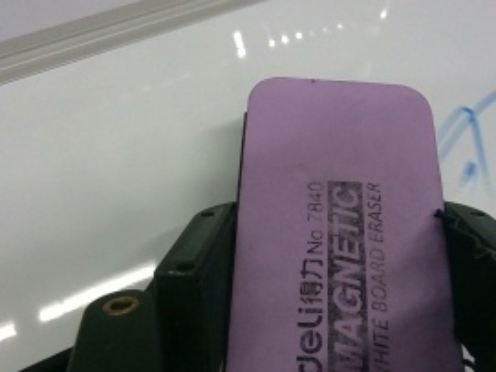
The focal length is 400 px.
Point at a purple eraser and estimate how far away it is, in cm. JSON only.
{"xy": [345, 371], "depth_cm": 7.6}
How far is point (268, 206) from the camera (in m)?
0.09
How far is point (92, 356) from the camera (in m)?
0.05
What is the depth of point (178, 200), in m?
0.12
